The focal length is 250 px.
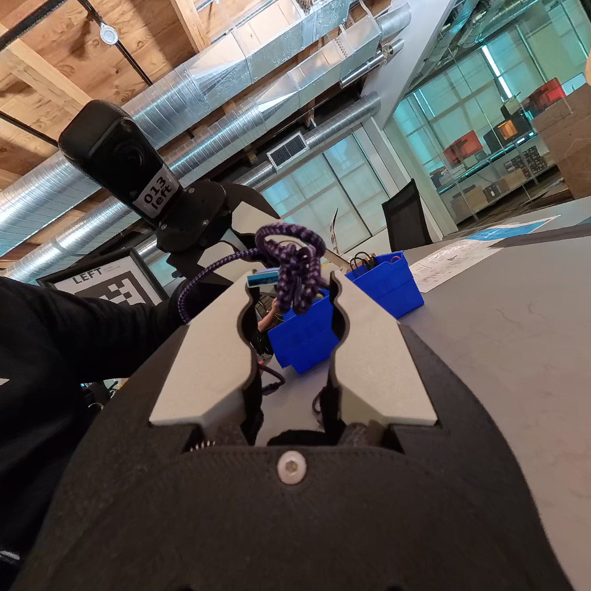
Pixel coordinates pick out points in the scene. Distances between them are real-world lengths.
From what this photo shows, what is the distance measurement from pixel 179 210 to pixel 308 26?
3.292m

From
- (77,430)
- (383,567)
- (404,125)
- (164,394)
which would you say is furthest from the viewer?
(404,125)

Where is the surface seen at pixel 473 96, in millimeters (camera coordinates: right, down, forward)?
(3364, -3769, 4716)

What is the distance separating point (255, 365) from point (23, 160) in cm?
413.6

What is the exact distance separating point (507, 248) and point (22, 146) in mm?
4029

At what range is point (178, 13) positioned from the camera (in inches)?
81.87

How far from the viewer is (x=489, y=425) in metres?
0.061

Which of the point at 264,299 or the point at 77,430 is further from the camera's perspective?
the point at 264,299

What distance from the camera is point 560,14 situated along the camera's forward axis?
380.0cm

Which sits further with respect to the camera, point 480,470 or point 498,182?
point 498,182

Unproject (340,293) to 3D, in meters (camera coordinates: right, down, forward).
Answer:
(0.020, -0.001, 0.112)

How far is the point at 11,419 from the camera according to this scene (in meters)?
0.233

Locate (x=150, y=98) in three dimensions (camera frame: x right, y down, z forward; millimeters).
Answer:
(-1330, -1797, 2273)

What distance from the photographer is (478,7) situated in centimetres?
361.0

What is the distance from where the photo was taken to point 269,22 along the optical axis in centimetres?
229.5

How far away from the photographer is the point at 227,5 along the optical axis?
2416 millimetres

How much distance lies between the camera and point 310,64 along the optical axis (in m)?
2.961

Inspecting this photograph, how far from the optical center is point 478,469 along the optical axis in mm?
53

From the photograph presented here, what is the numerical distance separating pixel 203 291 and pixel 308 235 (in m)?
0.245

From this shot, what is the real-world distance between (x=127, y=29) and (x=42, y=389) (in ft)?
10.767

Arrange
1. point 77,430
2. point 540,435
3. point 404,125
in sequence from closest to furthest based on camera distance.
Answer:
point 540,435 → point 77,430 → point 404,125

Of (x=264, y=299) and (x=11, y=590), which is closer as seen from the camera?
(x=11, y=590)

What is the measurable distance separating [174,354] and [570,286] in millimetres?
375
